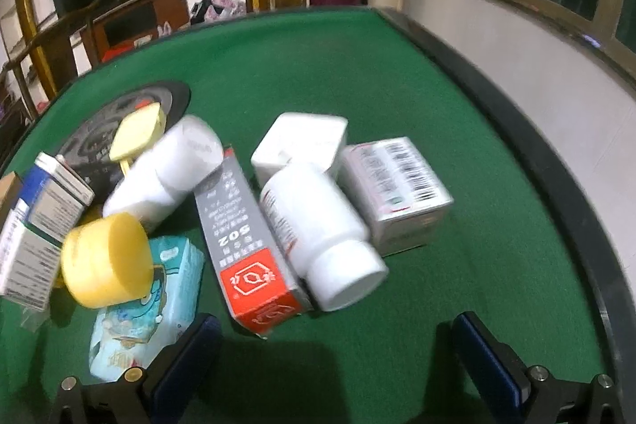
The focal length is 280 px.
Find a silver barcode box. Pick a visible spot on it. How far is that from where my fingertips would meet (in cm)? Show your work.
Where the fingertips would meet: at (338, 313), depth ~ 12.9 cm
Silver barcode box: at (396, 185), depth ~ 11.3 cm
Forward = object depth - fingertip depth = 11.3 - 12.9 = -1.6 cm
Right of the fingertips ~ 2.5 cm
Down from the fingertips ~ -5.8 cm
Total distance = sqrt(forward**2 + right**2 + down**2) = sqrt((-1.6)**2 + 2.5**2 + (-5.8)**2) = 6.5 cm
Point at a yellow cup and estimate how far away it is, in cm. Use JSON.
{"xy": [106, 261], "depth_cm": 8.0}
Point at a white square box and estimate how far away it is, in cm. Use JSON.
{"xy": [301, 145], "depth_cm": 13.7}
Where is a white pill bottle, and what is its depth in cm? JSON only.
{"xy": [321, 232], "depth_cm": 10.3}
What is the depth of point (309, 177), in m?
0.12
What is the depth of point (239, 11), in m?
1.20
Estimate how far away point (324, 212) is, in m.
0.11
